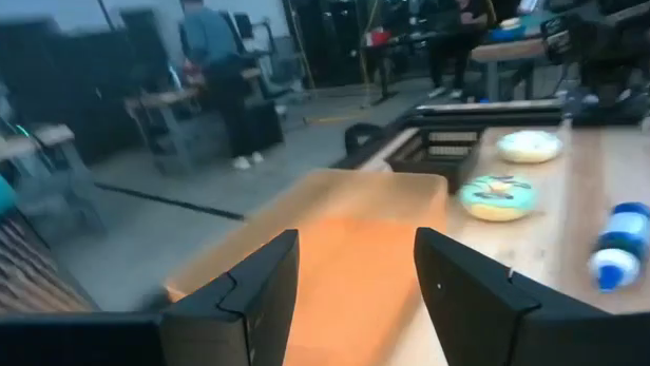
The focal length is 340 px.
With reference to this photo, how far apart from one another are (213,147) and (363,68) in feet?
7.551

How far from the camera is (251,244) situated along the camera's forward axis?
390mm

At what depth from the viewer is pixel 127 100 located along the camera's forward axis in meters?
3.555

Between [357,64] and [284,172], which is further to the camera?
[357,64]

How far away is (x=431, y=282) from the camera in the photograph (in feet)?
0.303

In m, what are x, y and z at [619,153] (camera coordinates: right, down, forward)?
(0.422, -0.042, 0.477)

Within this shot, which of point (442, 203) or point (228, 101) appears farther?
point (228, 101)

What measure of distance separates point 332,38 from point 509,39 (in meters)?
3.336

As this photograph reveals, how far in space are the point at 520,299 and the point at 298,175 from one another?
2929 mm

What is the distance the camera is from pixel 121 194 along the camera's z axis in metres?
3.513

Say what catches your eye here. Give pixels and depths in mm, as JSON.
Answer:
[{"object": "flat orange plastic tray", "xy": [349, 228], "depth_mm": 454}]

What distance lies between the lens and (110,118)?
143.31 inches

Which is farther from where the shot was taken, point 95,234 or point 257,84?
point 257,84

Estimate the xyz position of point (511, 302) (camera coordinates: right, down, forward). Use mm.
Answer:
(34, 21, 61)

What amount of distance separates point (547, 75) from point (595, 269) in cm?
287.8

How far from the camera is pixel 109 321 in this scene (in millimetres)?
35

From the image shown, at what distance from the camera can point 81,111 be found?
347.8 centimetres

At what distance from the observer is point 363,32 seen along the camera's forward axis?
14.649 ft
